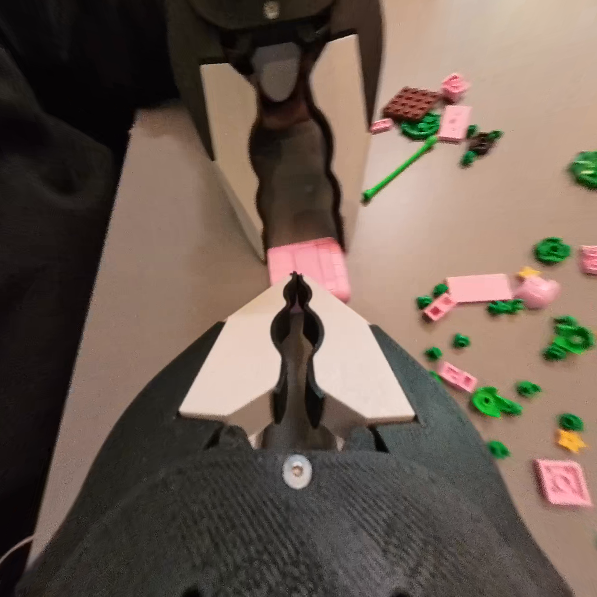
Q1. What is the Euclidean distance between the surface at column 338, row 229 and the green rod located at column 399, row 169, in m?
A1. roughly 0.069 m

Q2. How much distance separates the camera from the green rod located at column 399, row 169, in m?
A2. roughly 0.180 m

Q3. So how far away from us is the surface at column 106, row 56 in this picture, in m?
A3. roughly 0.218 m

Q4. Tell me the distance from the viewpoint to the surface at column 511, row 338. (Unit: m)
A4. roughly 0.139 m

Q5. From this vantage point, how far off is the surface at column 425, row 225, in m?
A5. roughly 0.168 m

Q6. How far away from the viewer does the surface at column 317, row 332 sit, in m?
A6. roughly 0.099 m

